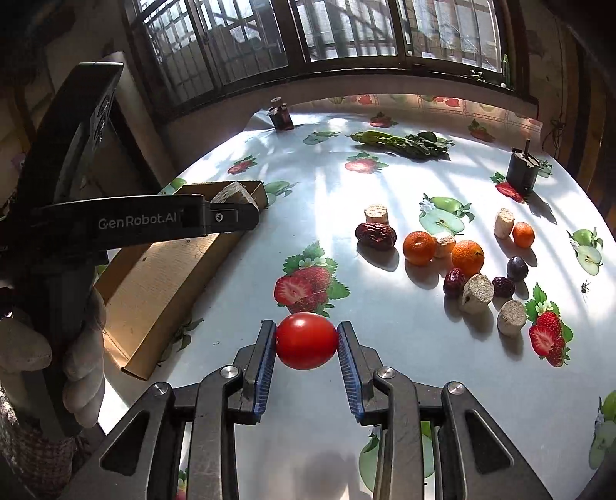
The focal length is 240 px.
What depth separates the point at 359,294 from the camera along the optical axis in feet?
0.707

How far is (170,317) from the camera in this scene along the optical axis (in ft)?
0.684

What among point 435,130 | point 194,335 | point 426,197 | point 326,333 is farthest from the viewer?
point 435,130

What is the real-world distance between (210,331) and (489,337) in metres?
0.268

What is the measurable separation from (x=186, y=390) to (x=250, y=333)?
5.66 inches

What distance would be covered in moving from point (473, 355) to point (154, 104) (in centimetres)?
239.7

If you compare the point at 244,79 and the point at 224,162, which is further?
the point at 244,79

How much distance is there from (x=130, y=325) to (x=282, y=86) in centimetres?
139.9

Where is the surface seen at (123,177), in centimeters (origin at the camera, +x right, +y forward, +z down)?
(-151.8, 145.4, -73.7)

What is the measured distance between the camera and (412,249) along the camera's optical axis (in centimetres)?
21.0

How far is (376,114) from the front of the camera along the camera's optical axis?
1.737 ft

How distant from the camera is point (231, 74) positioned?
1.282m

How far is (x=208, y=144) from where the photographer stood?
1574 mm

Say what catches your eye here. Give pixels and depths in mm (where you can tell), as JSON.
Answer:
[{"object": "red tomato", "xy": [307, 340], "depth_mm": 106}, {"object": "box", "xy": [165, 277], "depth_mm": 287}, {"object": "dark plum", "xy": [516, 268]}]

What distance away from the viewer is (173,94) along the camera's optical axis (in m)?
1.479

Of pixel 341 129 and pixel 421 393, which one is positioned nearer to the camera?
pixel 421 393

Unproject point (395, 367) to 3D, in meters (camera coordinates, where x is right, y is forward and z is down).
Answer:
(0.072, 0.165, 0.081)

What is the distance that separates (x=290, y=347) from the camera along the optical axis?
0.350ft
